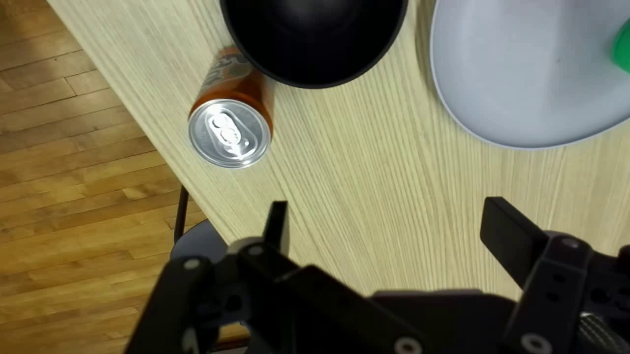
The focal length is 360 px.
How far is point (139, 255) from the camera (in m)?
1.493
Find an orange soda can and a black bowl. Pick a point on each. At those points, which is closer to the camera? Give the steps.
Orange soda can: pixel (230, 128), depth: about 23.5 cm
Black bowl: pixel (313, 42), depth: about 28.9 cm
Depths: 23.5 < 28.9
Answer: orange soda can
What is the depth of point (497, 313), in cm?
8.6
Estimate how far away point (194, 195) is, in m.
0.400
